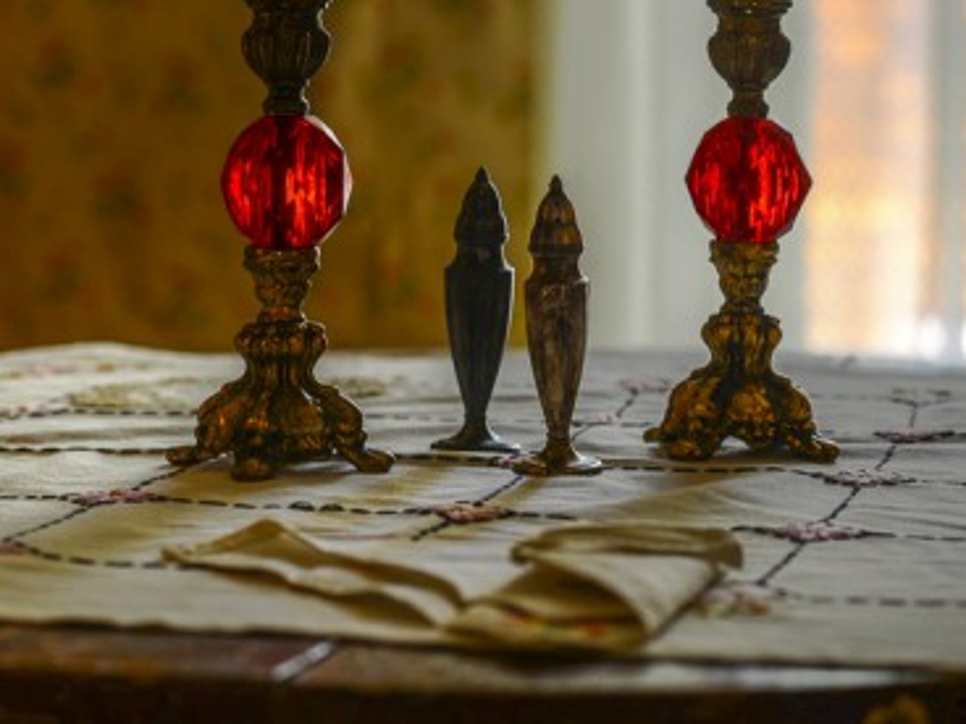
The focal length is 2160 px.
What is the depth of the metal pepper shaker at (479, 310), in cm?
120.4
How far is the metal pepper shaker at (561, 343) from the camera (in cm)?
115.6
